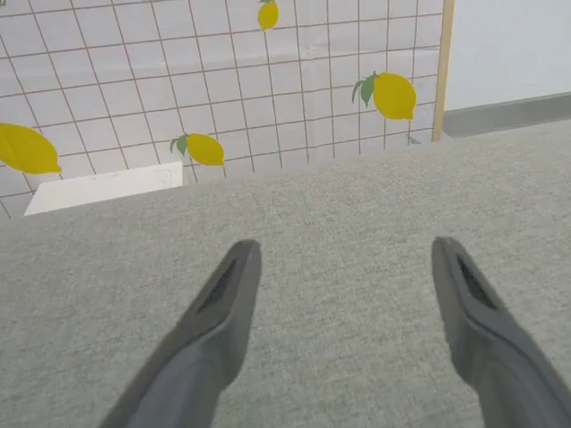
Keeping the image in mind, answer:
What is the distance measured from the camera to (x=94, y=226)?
216 millimetres

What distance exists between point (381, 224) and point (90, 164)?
0.598 m

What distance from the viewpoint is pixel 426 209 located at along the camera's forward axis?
0.648ft

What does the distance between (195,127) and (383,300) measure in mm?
579

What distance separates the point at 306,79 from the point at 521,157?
0.478m

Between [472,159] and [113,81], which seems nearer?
[472,159]

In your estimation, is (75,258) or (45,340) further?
(75,258)

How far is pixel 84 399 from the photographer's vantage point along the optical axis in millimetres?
133

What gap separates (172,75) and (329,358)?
58.1cm

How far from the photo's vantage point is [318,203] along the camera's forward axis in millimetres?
213

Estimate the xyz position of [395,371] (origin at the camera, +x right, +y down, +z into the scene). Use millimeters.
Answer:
(32, 46, 127)

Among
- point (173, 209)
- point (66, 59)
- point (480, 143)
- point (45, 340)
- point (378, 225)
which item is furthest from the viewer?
point (66, 59)

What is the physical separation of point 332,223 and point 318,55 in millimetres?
517

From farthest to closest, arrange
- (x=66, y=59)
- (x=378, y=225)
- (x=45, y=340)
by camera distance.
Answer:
(x=66, y=59), (x=378, y=225), (x=45, y=340)

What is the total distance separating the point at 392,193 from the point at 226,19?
48.6 centimetres

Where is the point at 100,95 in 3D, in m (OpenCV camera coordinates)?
(-0.252, -0.163, 0.633)

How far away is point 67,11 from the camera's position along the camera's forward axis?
57.1 centimetres

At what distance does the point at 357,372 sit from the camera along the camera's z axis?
0.422 feet

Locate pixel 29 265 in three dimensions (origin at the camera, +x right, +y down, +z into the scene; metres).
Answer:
(-0.107, 0.022, 0.194)

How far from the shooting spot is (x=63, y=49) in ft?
1.949

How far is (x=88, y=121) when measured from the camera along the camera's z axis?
25.59 inches

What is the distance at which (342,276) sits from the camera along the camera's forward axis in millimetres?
165

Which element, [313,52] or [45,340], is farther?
[313,52]
